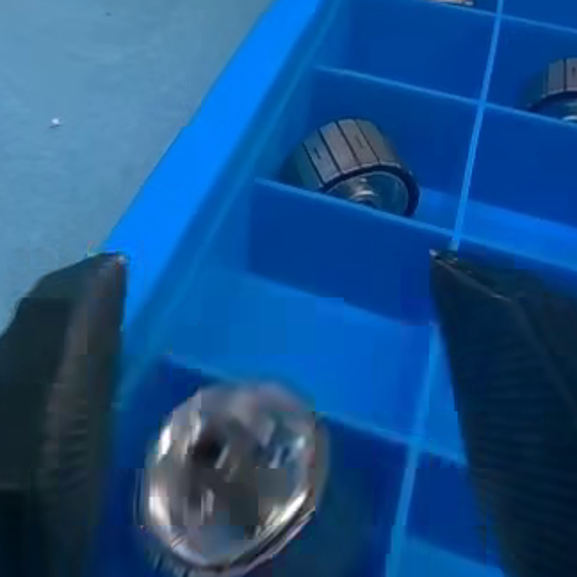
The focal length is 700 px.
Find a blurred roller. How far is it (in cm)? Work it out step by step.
Location: (232, 476)
Opposite edges: (140, 477), (323, 488)
Span in the image = √((323 - 140)² + (488 - 477)²) = 183 px
True span ≈ 3.1 cm
Distance = focal length × true span / span in the image = 700 × 3.1 / 183 = 11.9 cm
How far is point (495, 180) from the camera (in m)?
0.207
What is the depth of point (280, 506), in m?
0.115
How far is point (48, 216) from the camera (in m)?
0.221
